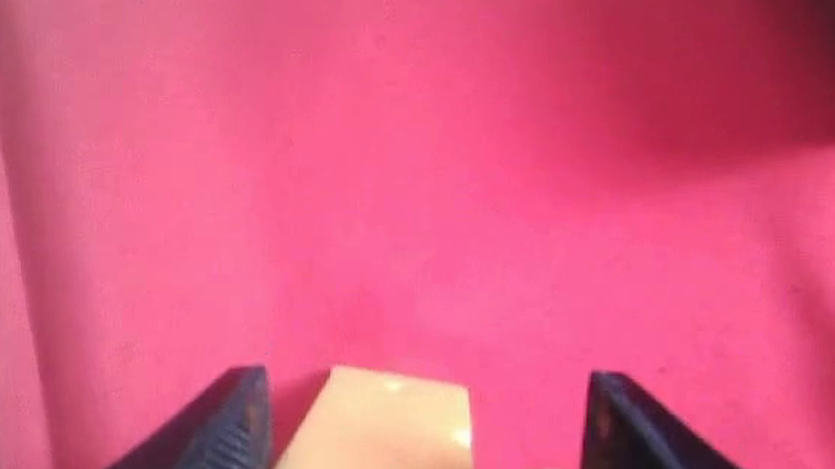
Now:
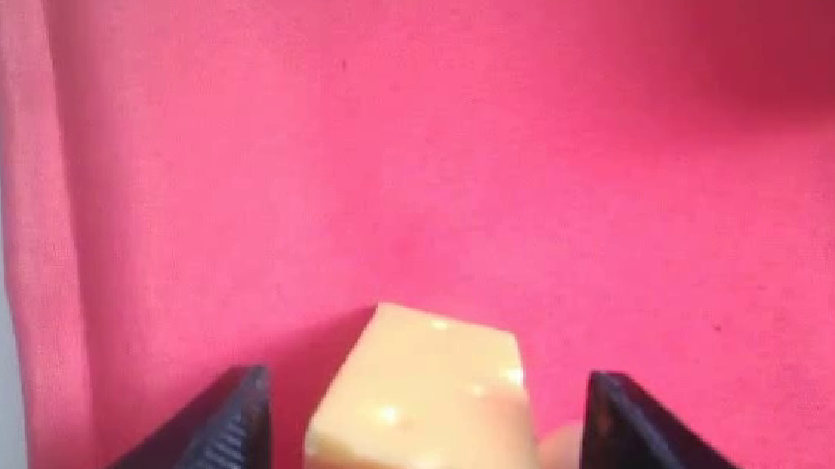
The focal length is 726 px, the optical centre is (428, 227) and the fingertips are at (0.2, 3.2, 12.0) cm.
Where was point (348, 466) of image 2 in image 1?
out of view
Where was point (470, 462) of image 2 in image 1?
out of view
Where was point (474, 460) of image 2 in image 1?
out of view
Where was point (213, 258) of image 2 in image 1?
[168, 336]
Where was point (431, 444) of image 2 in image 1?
out of view
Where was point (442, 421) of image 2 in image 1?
out of view
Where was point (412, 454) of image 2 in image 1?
out of view
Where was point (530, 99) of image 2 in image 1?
[469, 161]
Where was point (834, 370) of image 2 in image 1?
[774, 403]
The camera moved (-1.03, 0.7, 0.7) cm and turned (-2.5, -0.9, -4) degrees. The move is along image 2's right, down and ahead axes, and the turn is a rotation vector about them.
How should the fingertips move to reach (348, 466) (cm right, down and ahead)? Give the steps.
In image 1: out of view, so can't triangulate
Depth by eye ≈ 10.8 cm
Right of the camera = (x - centre x) * depth / focal length = (348 - 428) * 10.8 / 726 = -1.2 cm
Down from the camera = (y - centre y) * depth / focal length = (466 - 227) * 10.8 / 726 = 3.6 cm
Offset = (right, down, depth) - fingertips = (-1.2, 3.6, 10.8) - (0.2, 3.2, 12.0) = (-1.4, 0.4, -1.2) cm
If I closed now, would that point be between the fingertips? yes
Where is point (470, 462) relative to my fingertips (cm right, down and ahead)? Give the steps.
In image 1: out of view, so can't triangulate
Depth by eye ≈ 10.7 cm
Right of the camera = (x - centre x) * depth / focal length = (470 - 428) * 10.7 / 726 = 0.6 cm
Down from the camera = (y - centre y) * depth / focal length = (462 - 227) * 10.7 / 726 = 3.5 cm
Offset = (right, down, depth) - fingertips = (0.6, 3.5, 10.7) - (0.2, 3.2, 12.0) = (0.4, 0.3, -1.3) cm
If I closed now, would that point be between the fingertips? yes
